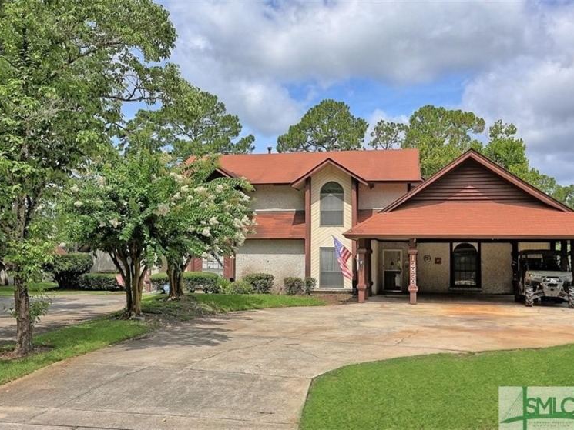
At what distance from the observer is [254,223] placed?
20.3 metres

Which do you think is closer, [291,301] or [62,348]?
[62,348]

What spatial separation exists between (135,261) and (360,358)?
24.6ft

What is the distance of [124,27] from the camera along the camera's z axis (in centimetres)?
1322

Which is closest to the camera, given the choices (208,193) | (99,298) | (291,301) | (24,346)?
(24,346)

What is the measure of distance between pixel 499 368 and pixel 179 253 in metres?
7.79

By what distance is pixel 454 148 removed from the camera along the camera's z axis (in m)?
42.2

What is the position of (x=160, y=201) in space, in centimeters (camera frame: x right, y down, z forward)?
(-301, -33, 1250)

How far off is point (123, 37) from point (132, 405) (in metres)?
9.38

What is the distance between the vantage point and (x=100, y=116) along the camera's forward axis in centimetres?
1244

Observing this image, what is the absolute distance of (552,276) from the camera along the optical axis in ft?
65.5

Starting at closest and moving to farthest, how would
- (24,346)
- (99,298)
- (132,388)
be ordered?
(132,388)
(24,346)
(99,298)

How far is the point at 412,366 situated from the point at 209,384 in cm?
332

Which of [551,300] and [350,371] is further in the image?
[551,300]

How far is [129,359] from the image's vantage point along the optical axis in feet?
32.3

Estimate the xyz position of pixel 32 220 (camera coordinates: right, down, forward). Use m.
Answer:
(-4.95, 0.10, 10.19)

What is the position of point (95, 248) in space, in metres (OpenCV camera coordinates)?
(-4.91, 0.87, 13.46)

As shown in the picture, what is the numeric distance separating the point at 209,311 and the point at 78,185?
23.2 feet

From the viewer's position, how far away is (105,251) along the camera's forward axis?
1418 centimetres

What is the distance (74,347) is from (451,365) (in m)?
7.34

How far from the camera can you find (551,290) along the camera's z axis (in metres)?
19.9

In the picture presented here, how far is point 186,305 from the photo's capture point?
692 inches

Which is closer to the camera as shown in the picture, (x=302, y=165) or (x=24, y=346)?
(x=24, y=346)
